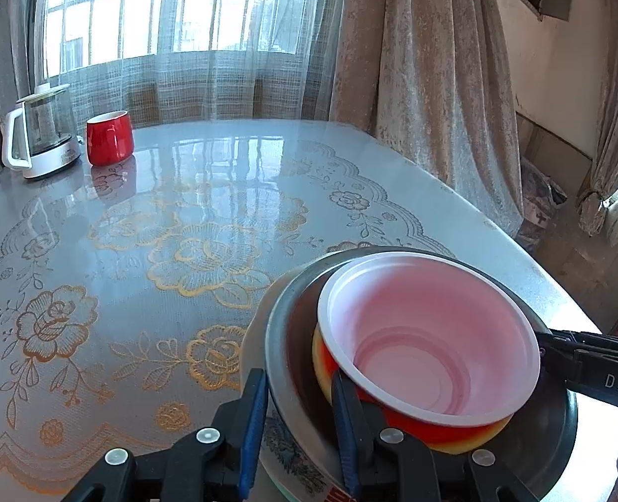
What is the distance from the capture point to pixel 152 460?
61 millimetres

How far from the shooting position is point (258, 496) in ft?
0.416

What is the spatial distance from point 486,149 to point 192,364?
1295 mm

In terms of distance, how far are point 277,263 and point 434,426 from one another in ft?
0.719

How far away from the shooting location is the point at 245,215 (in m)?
0.354

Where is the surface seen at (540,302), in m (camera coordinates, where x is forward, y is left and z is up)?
(0.321, -0.312, -0.056)

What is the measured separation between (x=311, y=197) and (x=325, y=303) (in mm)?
295

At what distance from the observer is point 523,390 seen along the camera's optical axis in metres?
0.102

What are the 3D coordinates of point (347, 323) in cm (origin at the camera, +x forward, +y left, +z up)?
(15.5, -2.0, -3.7)

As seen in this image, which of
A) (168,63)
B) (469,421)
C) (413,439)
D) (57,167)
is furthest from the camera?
(168,63)

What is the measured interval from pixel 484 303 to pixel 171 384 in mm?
206

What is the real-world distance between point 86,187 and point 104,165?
0.267 feet

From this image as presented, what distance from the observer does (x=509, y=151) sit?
111.4 cm

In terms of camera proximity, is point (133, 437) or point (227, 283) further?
point (227, 283)

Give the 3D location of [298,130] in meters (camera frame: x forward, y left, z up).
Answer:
(0.695, 0.024, 0.288)

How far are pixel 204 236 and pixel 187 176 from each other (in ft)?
0.546

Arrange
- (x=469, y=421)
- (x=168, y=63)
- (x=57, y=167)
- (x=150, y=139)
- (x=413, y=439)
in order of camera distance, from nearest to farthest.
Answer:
(x=413, y=439) → (x=469, y=421) → (x=57, y=167) → (x=150, y=139) → (x=168, y=63)

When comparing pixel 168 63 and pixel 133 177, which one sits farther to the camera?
pixel 168 63

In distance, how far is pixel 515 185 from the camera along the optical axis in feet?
3.927

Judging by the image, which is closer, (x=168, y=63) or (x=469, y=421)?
(x=469, y=421)

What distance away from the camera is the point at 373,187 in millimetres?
481

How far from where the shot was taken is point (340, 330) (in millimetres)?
141

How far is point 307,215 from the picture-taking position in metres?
0.372
